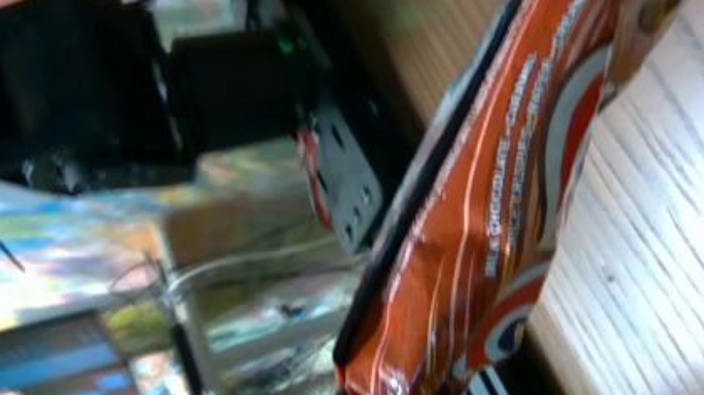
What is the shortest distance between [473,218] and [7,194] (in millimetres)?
234

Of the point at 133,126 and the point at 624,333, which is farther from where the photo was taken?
the point at 133,126

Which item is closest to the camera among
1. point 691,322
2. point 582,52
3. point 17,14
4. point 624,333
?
point 582,52

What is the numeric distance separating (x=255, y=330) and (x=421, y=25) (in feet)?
4.453

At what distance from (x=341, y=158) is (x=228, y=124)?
2.23 inches

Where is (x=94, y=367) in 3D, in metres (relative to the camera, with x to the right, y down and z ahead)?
(-0.914, 0.608, 1.951)

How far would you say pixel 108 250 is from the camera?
157.7cm

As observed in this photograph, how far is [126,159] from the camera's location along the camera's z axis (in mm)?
241

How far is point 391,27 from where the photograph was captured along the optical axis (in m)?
0.251

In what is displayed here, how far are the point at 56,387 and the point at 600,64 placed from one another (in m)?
2.281

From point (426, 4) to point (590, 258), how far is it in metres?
0.121

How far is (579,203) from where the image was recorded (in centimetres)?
17.5

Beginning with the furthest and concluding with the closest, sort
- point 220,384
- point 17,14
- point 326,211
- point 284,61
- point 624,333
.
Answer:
1. point 220,384
2. point 326,211
3. point 284,61
4. point 17,14
5. point 624,333

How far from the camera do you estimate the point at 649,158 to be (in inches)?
5.84

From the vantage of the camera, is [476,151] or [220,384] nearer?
[476,151]

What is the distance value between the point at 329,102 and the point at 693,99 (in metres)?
0.164

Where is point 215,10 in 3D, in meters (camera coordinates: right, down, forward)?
(-0.221, -0.304, 0.917)

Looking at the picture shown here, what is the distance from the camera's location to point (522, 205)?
0.261 ft

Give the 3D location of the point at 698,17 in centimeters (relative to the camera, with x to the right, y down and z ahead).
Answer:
(8.4, -4.4, 12.9)

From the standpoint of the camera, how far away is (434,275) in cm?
8.0

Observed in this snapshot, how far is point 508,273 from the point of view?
0.266 feet

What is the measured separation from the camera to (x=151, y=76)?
0.829 ft

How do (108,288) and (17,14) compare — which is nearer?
(17,14)
